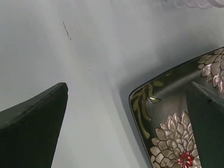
Looking down from my wrist, is the plate near (176, 149) off to my left?
No.
What's the approach-axis offset to the plate near (176, 149) from the fingertips?
2.2 centimetres more.
